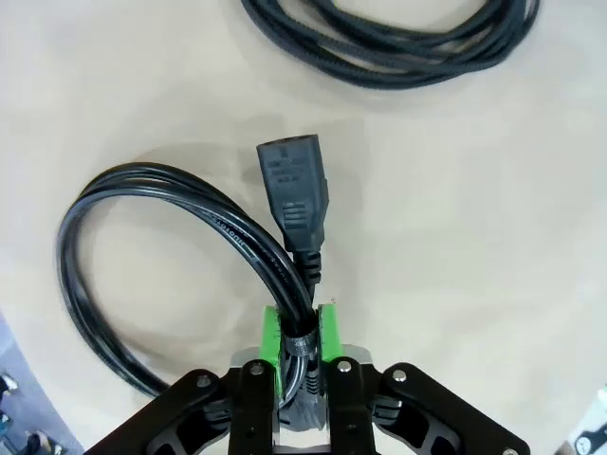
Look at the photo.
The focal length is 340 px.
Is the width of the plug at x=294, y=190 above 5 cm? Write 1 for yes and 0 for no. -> 0
